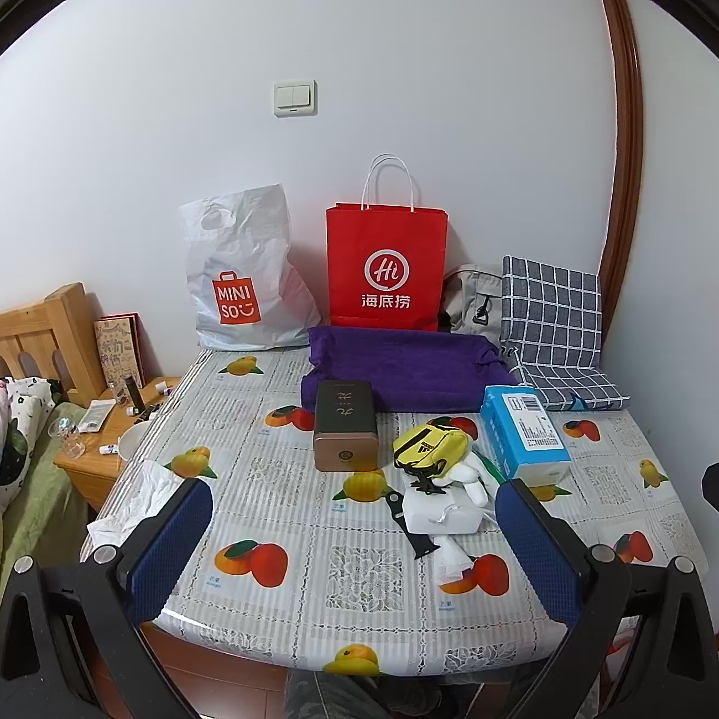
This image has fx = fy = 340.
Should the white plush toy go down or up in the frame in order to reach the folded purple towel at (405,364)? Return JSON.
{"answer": "up"}
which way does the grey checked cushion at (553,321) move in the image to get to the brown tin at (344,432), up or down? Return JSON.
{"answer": "down"}
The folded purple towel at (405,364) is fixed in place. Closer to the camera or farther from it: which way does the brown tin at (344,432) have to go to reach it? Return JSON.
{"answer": "farther"}
